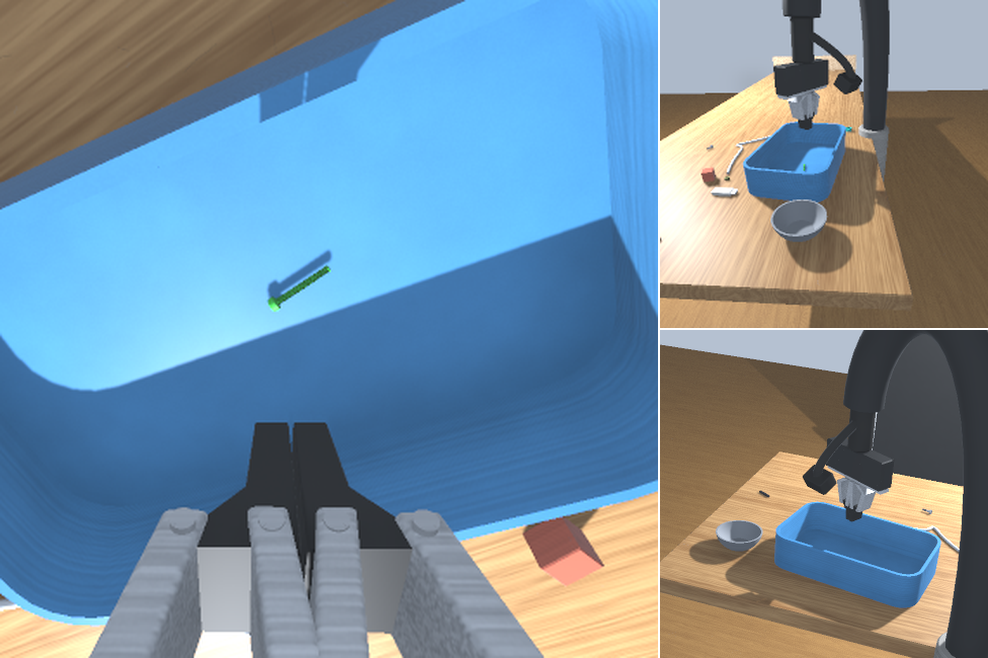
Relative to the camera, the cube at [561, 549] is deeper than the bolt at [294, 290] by 0.085 m.
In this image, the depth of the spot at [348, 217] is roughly 0.195 m.
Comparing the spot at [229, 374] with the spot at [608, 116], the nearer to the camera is the spot at [608, 116].
